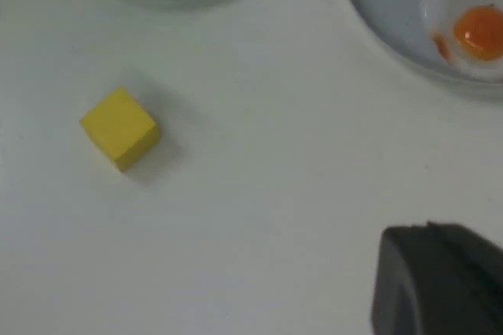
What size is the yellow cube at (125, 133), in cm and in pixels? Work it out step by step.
Real size ≈ 4.3 cm
Endpoints: (98, 104), (144, 153)
Apparent size = √((144 − 98)² + (153 − 104)²) = 67 px
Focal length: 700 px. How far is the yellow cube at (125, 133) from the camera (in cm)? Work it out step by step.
Depth = focal length × real size / apparent size = 700 × 4.3 / 67 = 44.9 cm
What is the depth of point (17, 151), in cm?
46.7
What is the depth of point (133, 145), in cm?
43.0
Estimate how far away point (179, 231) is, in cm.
44.0
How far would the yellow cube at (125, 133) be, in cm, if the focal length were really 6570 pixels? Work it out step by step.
Depth = focal length × real size / apparent size = 6570 × 4.3 / 67 = 421.7 cm
